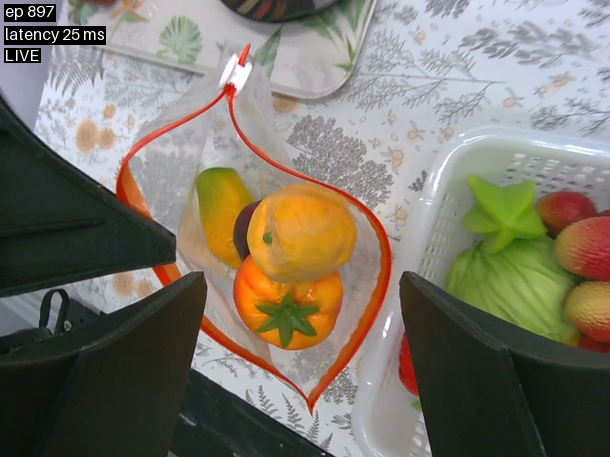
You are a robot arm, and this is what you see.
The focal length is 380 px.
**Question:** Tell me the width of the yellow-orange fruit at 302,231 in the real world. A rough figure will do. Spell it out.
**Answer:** six centimetres

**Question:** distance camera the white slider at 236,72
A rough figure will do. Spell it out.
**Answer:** sixteen centimetres

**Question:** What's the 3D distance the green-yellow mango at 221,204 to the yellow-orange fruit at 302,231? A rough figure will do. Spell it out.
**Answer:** nineteen centimetres

